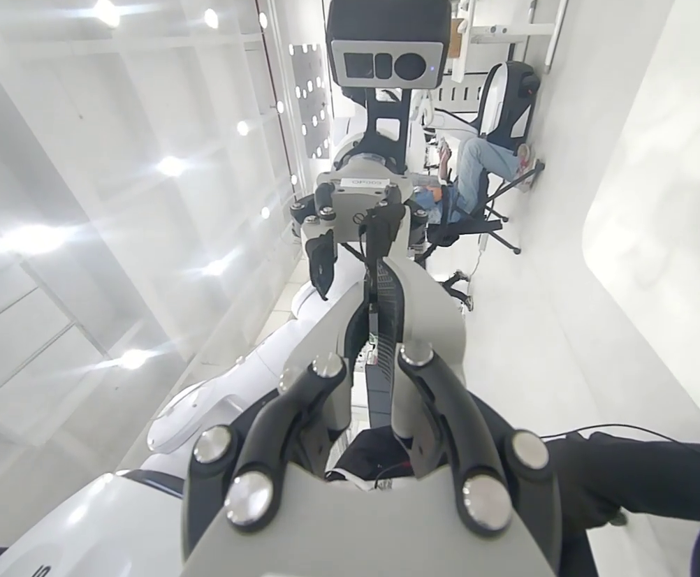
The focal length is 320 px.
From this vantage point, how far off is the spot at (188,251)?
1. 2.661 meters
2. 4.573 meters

2.

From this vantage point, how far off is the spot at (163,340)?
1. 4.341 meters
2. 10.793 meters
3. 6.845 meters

1.

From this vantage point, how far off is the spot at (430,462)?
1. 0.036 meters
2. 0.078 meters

2.

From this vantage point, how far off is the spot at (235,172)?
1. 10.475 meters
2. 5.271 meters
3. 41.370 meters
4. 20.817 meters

2.

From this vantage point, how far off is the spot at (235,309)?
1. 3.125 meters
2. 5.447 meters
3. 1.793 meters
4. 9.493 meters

2.

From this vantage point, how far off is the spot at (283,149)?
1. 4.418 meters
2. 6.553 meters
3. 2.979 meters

2.

